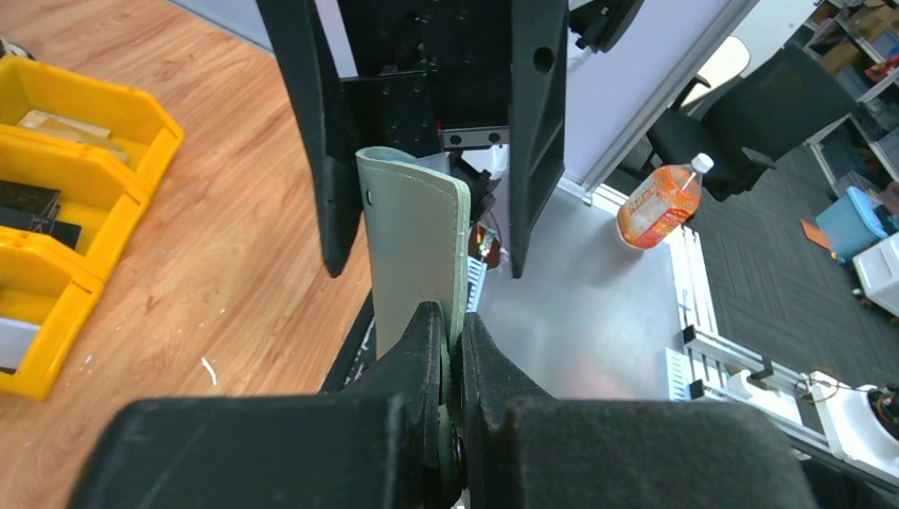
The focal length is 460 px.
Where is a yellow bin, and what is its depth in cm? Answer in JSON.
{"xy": [51, 292], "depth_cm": 44.2}
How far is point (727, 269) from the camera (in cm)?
251.7
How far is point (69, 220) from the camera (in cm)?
49.9
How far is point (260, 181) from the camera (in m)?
0.640
